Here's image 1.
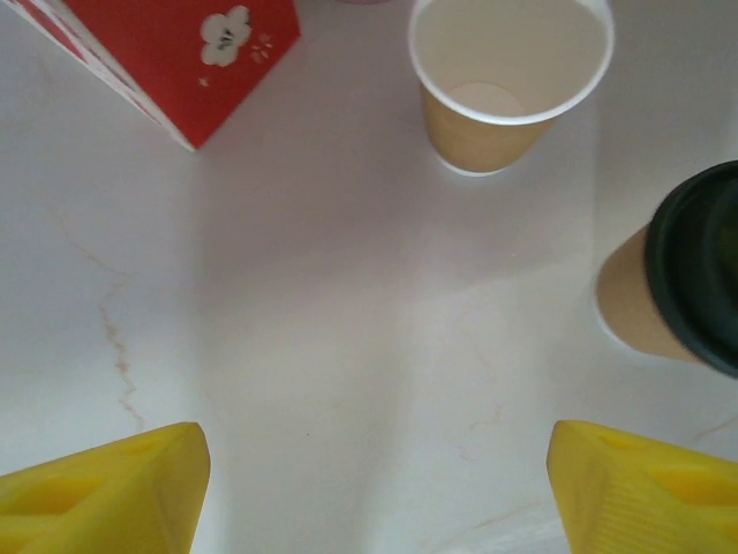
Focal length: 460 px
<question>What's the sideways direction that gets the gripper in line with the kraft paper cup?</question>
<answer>right</answer>
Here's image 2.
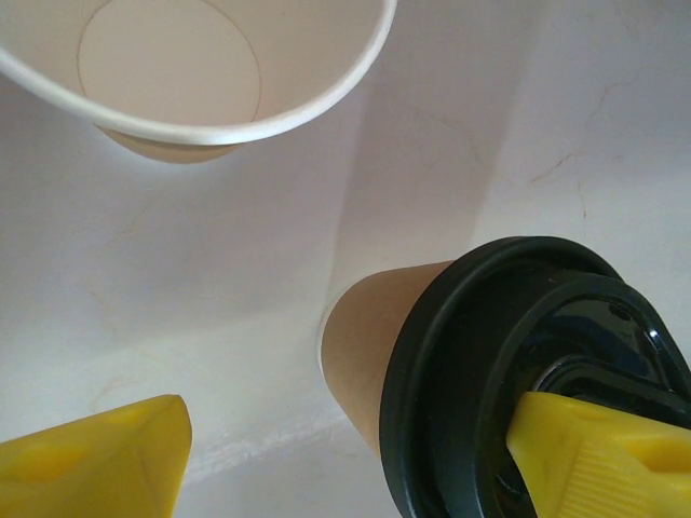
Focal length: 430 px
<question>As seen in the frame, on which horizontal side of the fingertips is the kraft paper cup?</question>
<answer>left</answer>
